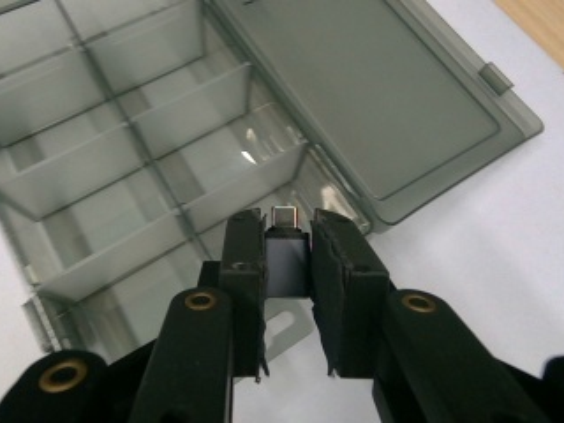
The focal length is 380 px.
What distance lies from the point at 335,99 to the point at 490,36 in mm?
127

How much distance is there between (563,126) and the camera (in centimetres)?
25.0

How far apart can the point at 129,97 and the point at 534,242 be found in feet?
0.787

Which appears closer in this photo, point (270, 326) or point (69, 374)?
point (69, 374)

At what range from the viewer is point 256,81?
190 mm

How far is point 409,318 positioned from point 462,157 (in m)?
0.188

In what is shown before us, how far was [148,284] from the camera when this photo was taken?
181 millimetres

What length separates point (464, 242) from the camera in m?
0.214

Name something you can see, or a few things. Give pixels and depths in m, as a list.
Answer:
- lid (369, 97): 0.234 m
- box (122, 159): 0.183 m

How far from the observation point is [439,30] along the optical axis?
0.257 meters

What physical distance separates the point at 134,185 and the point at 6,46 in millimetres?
105

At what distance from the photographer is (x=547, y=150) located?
242mm

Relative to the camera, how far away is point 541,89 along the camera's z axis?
259 mm

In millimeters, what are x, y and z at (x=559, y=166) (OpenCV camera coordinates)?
(162, -26, 239)

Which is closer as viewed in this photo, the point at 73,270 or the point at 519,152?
the point at 73,270

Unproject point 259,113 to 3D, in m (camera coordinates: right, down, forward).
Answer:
(-0.013, -0.056, 0.219)

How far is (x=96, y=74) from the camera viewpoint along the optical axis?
190 millimetres

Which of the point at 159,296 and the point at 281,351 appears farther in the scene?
the point at 159,296
